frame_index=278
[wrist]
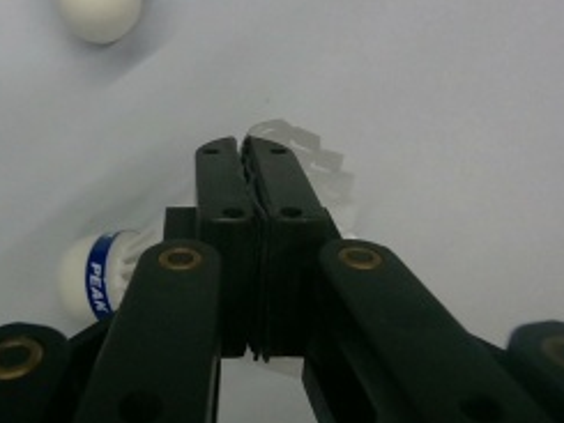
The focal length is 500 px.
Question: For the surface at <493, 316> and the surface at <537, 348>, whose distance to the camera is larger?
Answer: surface at <493, 316>

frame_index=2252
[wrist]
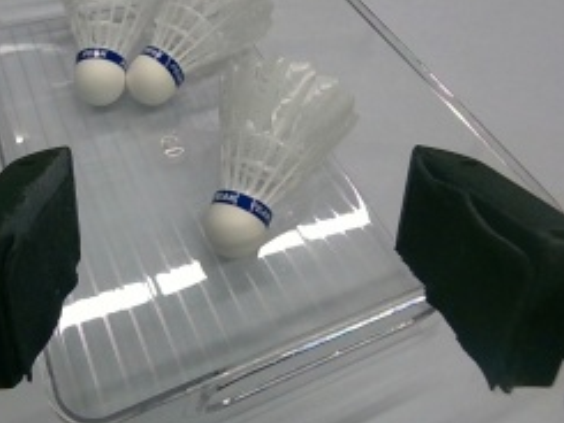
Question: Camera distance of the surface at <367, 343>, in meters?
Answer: 0.209

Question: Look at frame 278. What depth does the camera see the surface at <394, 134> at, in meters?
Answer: 0.165

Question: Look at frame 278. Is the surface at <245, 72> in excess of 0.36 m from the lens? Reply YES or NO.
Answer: NO.

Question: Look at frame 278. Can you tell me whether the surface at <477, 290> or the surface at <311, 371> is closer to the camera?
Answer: surface at <311, 371>

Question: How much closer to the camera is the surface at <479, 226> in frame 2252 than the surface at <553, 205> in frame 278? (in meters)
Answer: 0.081

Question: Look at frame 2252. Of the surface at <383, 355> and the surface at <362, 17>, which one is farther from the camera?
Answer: surface at <362, 17>

